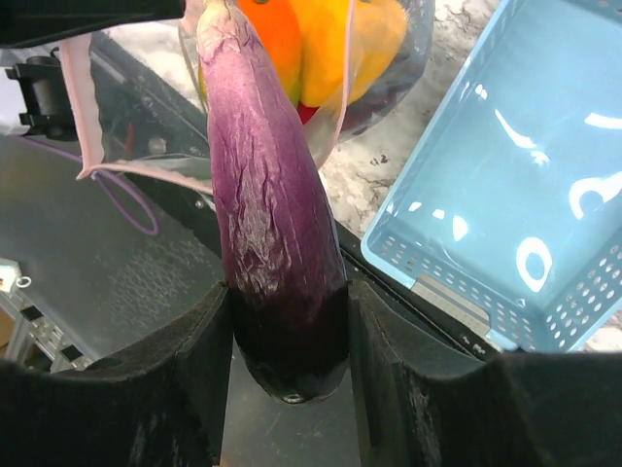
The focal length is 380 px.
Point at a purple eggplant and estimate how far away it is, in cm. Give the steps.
Pixel: (282, 255)
Opposite edges: (216, 209), (324, 191)
Apparent size = sqrt((324 - 216)^2 + (209 - 191)^2) = 109 px
True size: about 3.8 cm
Depth = focal length * true size / apparent size = 380 * 3.8 / 109 = 13.2 cm
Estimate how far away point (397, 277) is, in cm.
37.3
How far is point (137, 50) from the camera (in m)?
0.52
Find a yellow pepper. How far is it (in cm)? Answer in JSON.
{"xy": [381, 19], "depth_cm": 22.9}
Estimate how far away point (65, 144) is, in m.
0.60
